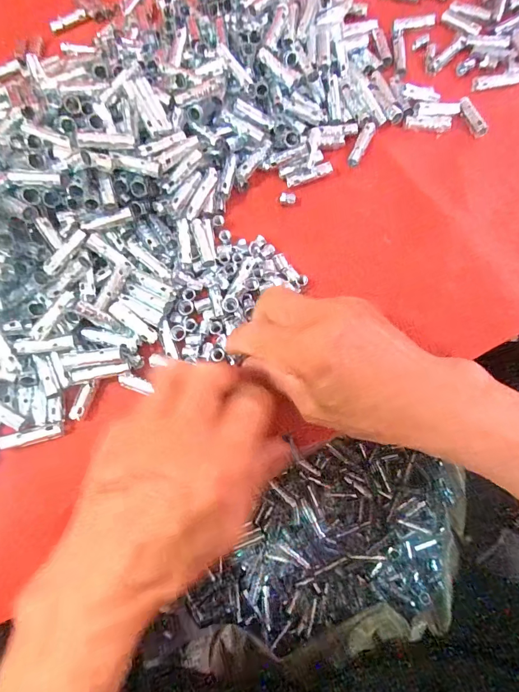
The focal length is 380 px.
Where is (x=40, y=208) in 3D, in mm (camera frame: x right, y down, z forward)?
(-156, -97, 272)

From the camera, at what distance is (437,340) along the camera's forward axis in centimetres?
28.9

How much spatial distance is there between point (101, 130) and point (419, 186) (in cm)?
25.7

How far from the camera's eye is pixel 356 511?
46.3 cm

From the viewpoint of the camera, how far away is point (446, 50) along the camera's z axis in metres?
0.357

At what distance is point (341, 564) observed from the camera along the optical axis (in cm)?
44.3

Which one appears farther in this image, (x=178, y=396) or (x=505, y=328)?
(x=505, y=328)

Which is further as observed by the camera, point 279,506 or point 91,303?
point 279,506

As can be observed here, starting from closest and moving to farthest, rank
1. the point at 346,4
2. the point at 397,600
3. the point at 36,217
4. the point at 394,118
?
the point at 36,217 → the point at 394,118 → the point at 346,4 → the point at 397,600

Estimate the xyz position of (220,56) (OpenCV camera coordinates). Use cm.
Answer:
(-3.1, -23.1, 30.6)

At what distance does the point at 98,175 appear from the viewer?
28.0cm

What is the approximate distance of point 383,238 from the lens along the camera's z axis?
0.312m

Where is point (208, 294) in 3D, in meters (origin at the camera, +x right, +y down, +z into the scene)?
(-0.040, -0.040, 0.296)

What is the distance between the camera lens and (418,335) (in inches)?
11.54

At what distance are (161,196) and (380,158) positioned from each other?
0.629 feet

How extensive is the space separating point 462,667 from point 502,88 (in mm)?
521

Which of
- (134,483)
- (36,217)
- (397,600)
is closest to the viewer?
(134,483)

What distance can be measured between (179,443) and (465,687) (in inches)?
14.63

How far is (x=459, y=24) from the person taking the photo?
0.366 meters

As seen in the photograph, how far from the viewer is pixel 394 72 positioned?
0.355 m

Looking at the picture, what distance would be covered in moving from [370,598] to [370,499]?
103 mm

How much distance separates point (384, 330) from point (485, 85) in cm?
28.9

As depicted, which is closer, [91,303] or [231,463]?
[231,463]
